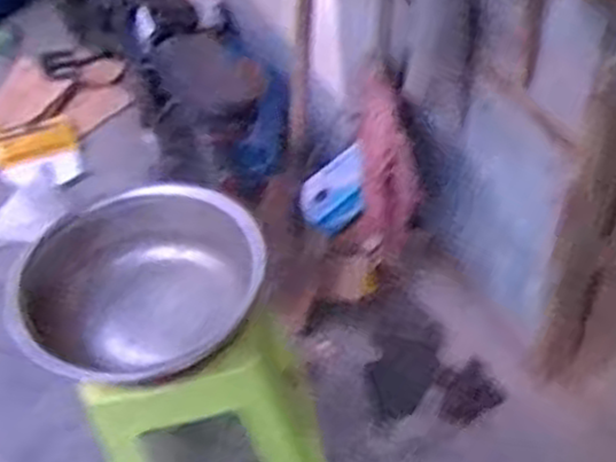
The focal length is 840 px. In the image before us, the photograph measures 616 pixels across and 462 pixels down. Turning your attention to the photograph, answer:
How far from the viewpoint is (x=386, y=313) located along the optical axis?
70.08 inches

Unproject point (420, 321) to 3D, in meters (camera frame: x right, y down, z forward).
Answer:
(0.238, 0.191, 1.757)

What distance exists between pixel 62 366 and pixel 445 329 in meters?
0.845

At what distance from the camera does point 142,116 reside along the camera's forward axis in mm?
2004

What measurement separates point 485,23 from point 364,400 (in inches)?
29.53

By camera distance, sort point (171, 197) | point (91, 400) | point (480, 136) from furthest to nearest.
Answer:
point (480, 136) → point (171, 197) → point (91, 400)

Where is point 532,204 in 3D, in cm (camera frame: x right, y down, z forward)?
(42.8, -5.1, 157.6)

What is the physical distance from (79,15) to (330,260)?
3.416 feet

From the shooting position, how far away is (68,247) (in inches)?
52.10

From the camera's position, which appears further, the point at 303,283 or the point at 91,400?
the point at 303,283

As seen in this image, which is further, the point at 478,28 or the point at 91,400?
the point at 478,28

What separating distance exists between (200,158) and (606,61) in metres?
0.933

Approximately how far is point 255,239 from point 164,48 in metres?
0.744

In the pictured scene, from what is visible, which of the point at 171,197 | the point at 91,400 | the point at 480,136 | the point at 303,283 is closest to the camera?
the point at 91,400

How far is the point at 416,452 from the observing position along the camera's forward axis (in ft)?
5.254

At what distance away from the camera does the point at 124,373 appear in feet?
3.720

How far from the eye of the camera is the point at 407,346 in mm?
1692

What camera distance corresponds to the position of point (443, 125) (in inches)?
64.34

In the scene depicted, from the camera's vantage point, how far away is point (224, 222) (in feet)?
4.473

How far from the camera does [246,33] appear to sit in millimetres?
2293

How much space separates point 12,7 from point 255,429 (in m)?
1.599

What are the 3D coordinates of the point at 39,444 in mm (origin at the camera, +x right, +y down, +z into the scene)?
(-522, 424, 1713)

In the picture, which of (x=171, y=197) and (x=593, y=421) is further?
(x=593, y=421)
